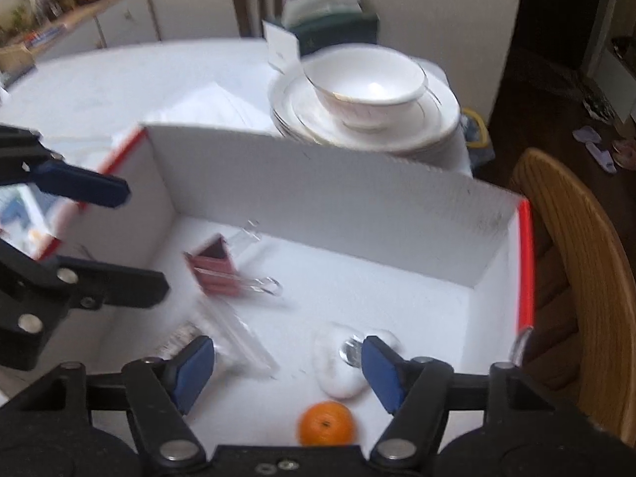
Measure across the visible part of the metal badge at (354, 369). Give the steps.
Physical size ≈ 4.6 cm
Edges: (351, 399), (359, 330)
Size in the image = sqrt((359 - 351)^2 + (399 - 330)^2) = 69 px
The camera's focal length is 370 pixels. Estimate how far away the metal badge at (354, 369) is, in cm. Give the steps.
Distance from the camera = focal length * physical size / size in the image = 370 * 4.6 / 69 = 24.7 cm
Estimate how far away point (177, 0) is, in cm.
107.5
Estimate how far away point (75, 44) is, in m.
0.832
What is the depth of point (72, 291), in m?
0.110
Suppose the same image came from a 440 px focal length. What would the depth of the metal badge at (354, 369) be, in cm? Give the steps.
Distance from the camera = focal length * physical size / size in the image = 440 * 4.6 / 69 = 29.3 cm
